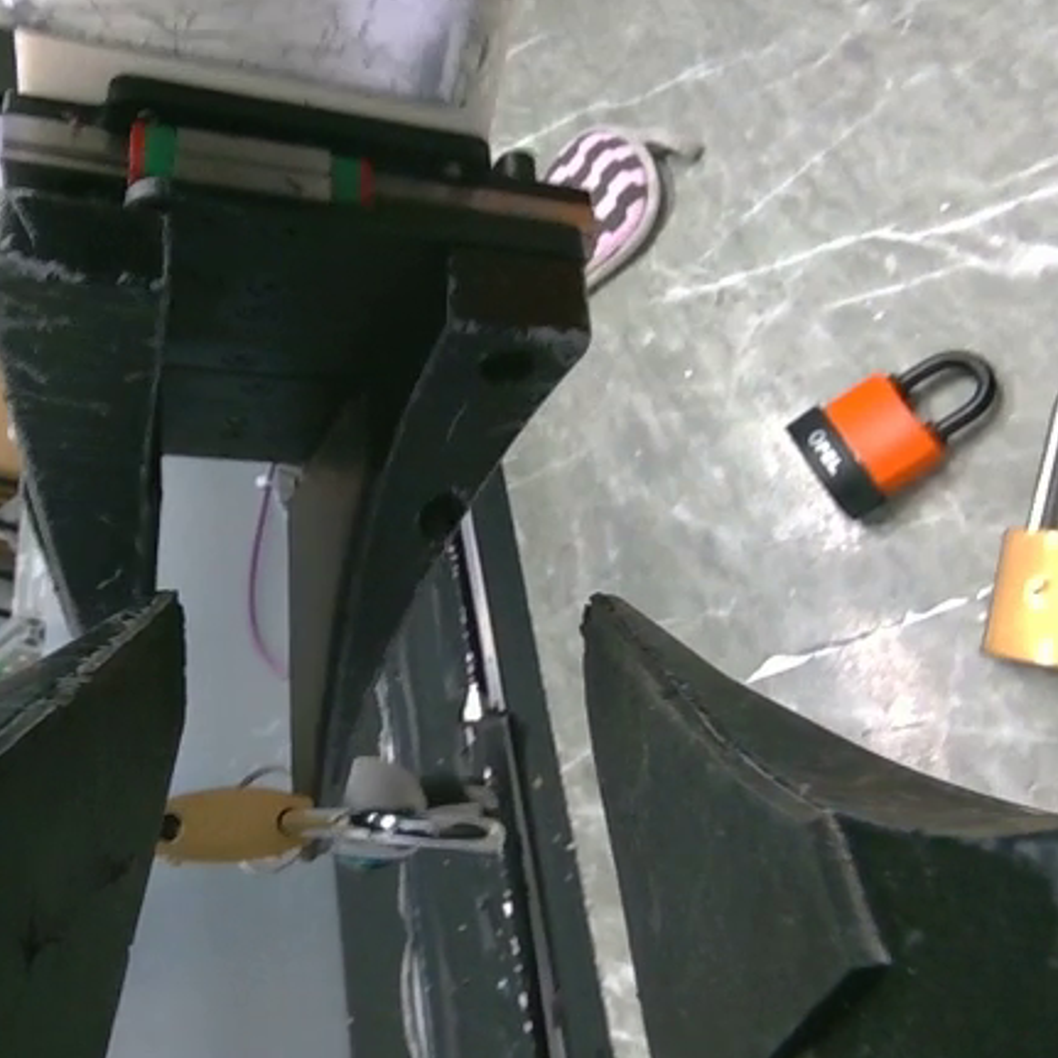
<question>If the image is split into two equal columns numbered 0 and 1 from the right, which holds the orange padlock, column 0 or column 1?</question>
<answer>Column 0.</answer>
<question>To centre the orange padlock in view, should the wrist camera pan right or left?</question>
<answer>Right.</answer>
